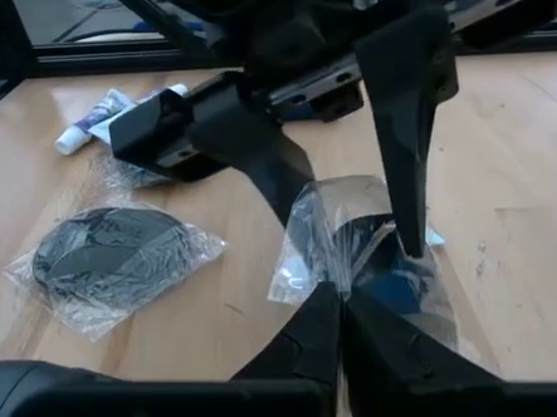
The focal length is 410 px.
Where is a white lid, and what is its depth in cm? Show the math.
Position in the image: (73, 138)
Edge pixels: (58, 151), (82, 131)
Size in pixels = sqrt((82 - 58)^2 + (151 - 131)^2) = 31 px
Actual size ≈ 2.7 cm
Distance from the camera = focal length * actual size / size in pixels = 410 * 2.7 / 31 = 35.7 cm
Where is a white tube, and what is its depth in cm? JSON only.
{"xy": [115, 102], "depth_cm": 39.0}
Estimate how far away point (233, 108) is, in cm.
15.2
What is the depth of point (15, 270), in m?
0.25
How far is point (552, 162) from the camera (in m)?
0.33
